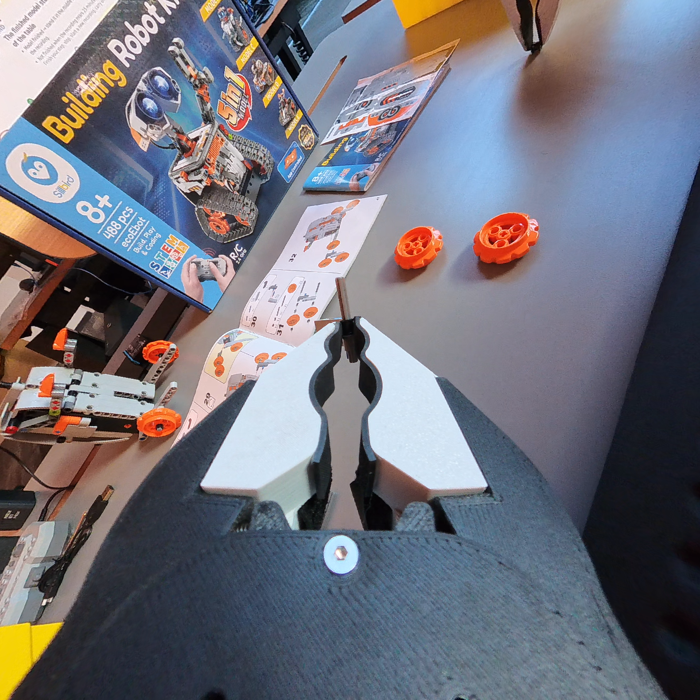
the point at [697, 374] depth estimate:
0.116 m.
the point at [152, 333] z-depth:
0.489 m.
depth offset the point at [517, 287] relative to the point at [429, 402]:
0.106 m.
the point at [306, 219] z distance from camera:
0.375 m.
